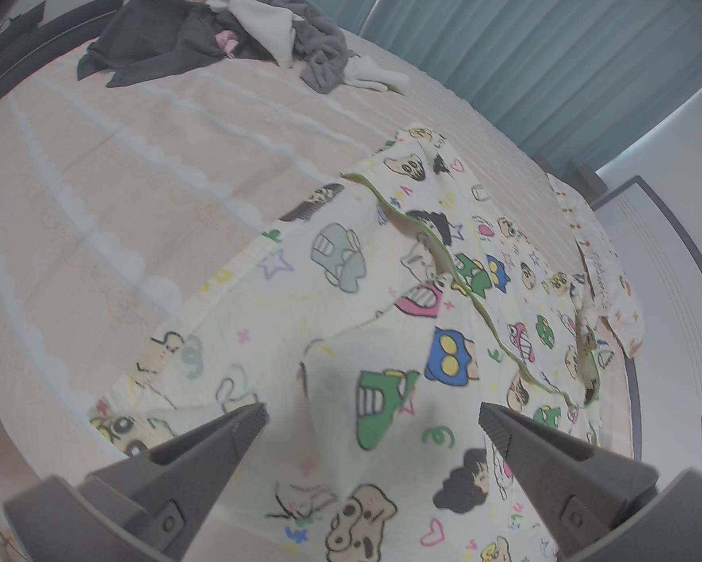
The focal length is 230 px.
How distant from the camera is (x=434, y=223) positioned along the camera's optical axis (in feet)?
0.647

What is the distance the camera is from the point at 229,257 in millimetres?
134

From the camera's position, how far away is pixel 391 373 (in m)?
0.134

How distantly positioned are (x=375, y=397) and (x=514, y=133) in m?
1.670

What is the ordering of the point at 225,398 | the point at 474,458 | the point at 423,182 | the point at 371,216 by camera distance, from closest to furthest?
the point at 225,398 → the point at 474,458 → the point at 371,216 → the point at 423,182

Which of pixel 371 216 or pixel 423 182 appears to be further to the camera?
pixel 423 182

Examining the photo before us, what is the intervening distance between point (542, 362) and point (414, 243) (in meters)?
0.208

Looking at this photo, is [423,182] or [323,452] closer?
[323,452]

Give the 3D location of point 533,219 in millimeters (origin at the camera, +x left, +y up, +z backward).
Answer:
(-404, 145, -413)

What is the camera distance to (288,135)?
0.210 m

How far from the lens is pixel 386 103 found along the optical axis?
1.178ft

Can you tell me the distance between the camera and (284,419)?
0.104 meters

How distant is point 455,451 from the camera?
4.75 inches

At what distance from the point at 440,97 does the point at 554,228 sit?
0.551m

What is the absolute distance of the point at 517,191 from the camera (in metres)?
0.451

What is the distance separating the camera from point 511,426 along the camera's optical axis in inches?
2.28

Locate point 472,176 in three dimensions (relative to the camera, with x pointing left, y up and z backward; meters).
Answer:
(-0.172, 0.154, -0.290)

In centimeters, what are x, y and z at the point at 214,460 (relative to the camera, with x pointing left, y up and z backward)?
(4.4, -5.5, -5.4)

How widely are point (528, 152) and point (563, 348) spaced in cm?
153.8

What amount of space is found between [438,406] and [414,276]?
0.321 ft

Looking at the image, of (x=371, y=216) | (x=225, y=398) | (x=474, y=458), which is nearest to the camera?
(x=225, y=398)

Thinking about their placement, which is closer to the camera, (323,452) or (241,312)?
(323,452)

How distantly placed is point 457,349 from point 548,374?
16.5cm
